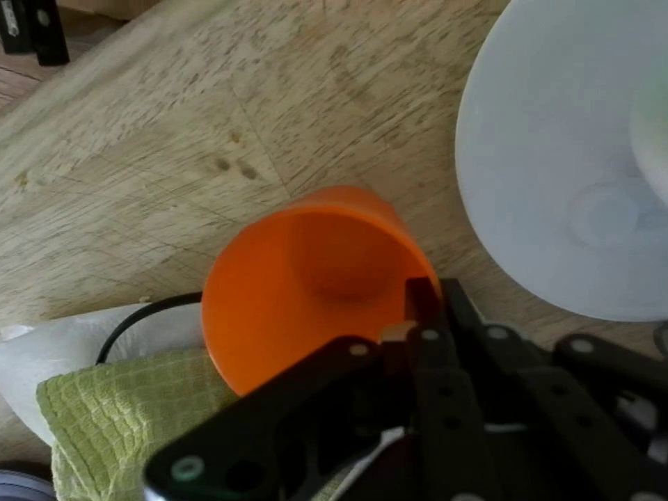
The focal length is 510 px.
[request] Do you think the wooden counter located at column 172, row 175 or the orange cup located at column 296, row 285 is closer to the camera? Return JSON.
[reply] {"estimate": "orange cup"}
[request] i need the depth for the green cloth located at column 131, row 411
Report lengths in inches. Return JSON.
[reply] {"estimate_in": 10.5}
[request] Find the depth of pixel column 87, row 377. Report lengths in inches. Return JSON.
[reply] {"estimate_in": 11.0}
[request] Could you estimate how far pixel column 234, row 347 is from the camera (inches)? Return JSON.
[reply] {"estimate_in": 7.1}
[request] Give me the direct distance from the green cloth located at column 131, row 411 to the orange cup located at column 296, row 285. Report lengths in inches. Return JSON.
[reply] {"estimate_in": 4.9}
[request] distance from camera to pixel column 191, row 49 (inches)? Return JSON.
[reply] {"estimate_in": 9.6}
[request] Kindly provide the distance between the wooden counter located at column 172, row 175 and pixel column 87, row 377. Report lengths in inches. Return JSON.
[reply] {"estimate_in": 4.7}
